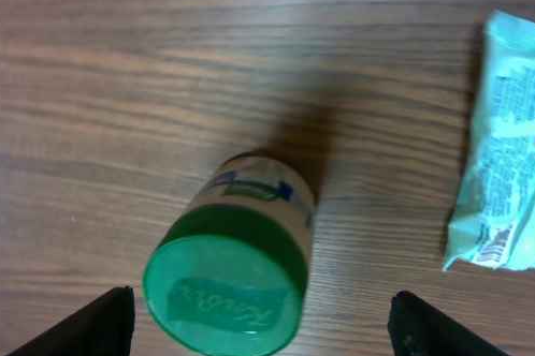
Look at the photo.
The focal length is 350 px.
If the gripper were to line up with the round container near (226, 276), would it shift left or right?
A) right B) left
B
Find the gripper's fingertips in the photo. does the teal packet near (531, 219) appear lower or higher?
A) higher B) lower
A
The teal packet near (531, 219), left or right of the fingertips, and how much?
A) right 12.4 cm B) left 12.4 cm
A
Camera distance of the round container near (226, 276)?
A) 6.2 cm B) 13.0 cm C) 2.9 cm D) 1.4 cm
B
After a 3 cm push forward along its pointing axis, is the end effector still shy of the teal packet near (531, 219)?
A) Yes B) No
A
